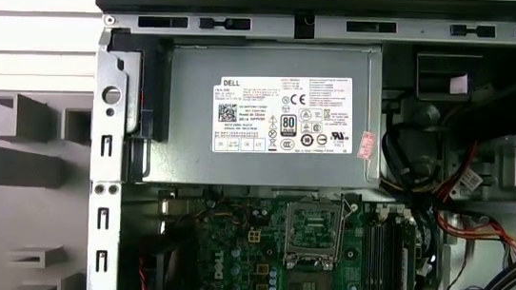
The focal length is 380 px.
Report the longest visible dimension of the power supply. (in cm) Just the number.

11.6

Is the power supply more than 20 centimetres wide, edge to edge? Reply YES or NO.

NO

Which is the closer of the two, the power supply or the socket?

power supply

